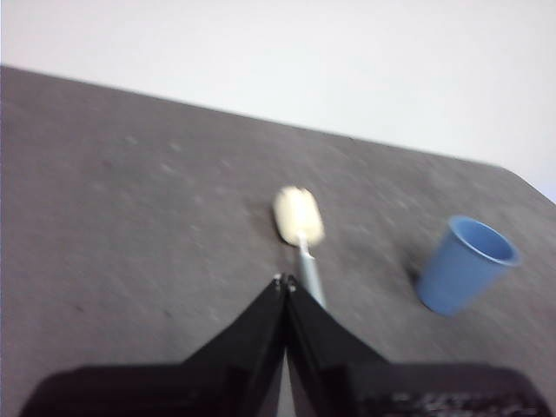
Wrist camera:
how long is the cup @ 466,264
Measure in centimeters. Round it.
12 centimeters
What's the 3D distance the cup @ 466,264 to the brush @ 301,228? Measure in centimeters. Round it.
19 centimeters
What's the depth to the brush @ 301,228? Measure in centimeters. Round it.
48 centimeters
